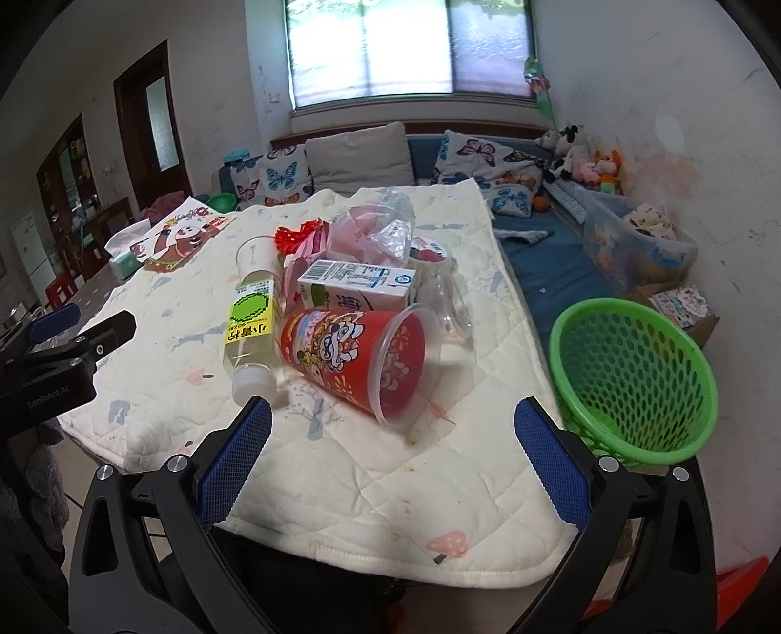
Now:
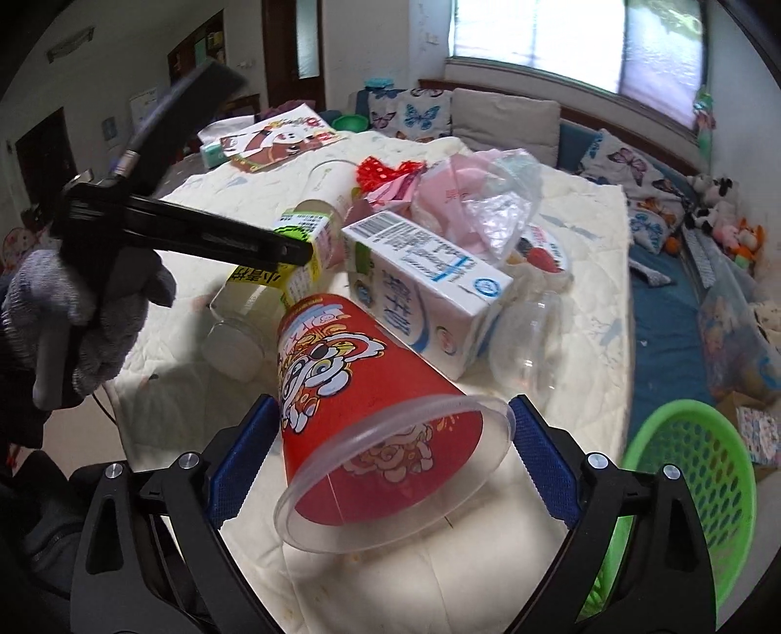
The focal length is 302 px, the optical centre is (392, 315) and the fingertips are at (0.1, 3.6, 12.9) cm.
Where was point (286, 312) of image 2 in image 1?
[280, 339]
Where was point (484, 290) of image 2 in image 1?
[403, 281]
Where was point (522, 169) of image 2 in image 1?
[397, 203]
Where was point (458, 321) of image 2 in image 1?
[395, 302]
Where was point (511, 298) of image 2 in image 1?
[419, 283]
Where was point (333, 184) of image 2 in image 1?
[263, 255]
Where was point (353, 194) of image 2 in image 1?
[278, 259]
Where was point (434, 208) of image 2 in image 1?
[350, 247]
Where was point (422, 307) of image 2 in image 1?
[369, 306]
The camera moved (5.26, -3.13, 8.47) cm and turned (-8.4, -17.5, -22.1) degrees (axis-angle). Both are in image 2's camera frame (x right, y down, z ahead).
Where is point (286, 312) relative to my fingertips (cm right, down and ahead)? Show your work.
Same point in image 1: (280, 339)
Lens distortion: small
With the camera's turn undone = (280, 339) rotated by (8.4, 17.5, 22.1) degrees = (382, 271)
Disparity in x = 382 − 286 = 96 px
Pixels from centre = 382 − 392 = -10 px
Depth = (focal length × move right − pixels from centre × move ahead) ÷ disparity = (302 × 5.26 − (-10) × 8.47) ÷ 96 = (1588.52 − (-84.7)) ÷ 96 = 1673.22 ÷ 96 = 17.4 cm
Right of the camera ≈ -6.4 cm
Down from the camera ≈ -0.1 cm
From the fingertips = (right, down, depth) − fingertips = (-6.4, -0.1, 17.4) − (0.1, 3.6, 12.9) = (-6.5, -3.7, 4.5) cm
Would the fingertips close on that exact spot? no
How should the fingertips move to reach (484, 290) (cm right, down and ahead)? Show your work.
Same point in image 1: (403, 281)
Lens distortion: too large to triangulate
Depth ≈ 15.0 cm
Right of the camera ≈ 4.8 cm
Down from the camera ≈ -1.3 cm
From the fingertips = (right, down, depth) − fingertips = (4.8, -1.3, 15.0) − (0.1, 3.6, 12.9) = (4.7, -4.9, 2.1) cm
Would the fingertips close on that exact spot? no
